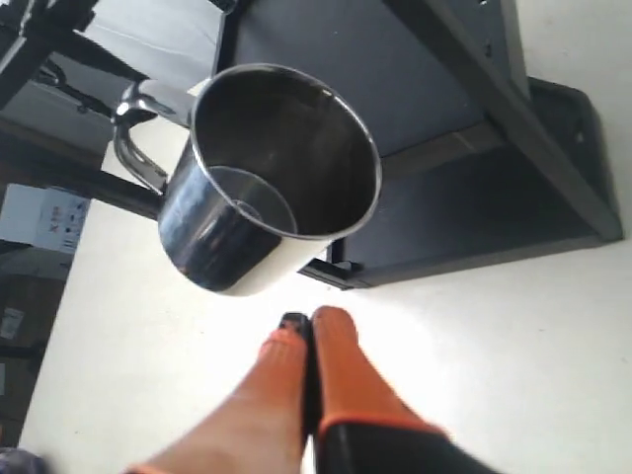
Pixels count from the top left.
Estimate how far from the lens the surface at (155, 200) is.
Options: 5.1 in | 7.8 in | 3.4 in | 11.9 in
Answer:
11.9 in
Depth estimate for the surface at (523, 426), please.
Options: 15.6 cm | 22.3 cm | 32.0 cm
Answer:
32.0 cm
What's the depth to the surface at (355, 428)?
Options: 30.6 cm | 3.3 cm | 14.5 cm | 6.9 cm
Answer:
6.9 cm
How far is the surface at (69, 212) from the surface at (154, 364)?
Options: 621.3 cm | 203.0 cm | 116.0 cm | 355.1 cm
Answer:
116.0 cm
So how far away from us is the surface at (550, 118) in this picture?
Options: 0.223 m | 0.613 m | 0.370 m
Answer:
0.370 m
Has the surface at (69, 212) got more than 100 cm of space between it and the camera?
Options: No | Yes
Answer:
Yes
